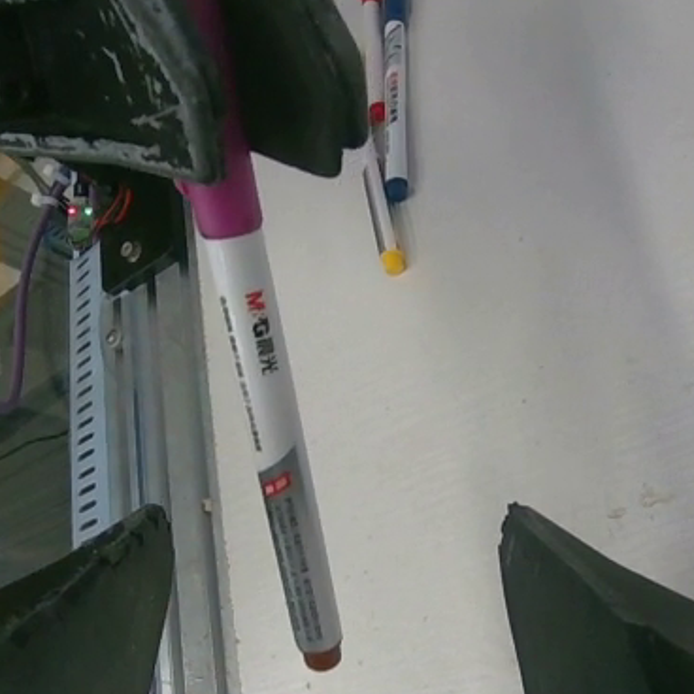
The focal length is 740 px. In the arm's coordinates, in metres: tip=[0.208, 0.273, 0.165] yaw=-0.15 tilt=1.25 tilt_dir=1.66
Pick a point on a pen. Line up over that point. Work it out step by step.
Pen: pixel (225, 206)
Going straight down, the gripper lands at: (337, 520)
Error right in the image ≈ 0.014 m, after correcting for the viewing angle (in raw pixels, the point is left of the landing spot)
Error up in the image ≈ 0.041 m
Image right, in the arm's axes = (cos(yaw), sin(yaw)) = (cos(-0.15), sin(-0.15)) = (0.989, -0.149)
Image up, in the arm's axes = (-sin(yaw), cos(yaw)) = (0.149, 0.989)
Move = error right · image right + error up · image up = 0.014 · (0.989, -0.149) + 0.041 · (0.149, 0.989) = (0.020, 0.038) m
Goal = tip + move = (0.208, 0.273) + (0.020, 0.038) = (0.228, 0.311) m
Distance to move = √(0.020² + 0.038²) = 0.043 m
Lined up to begin with (within 0.02 m)? 0.043 ≥ 0.02, so no
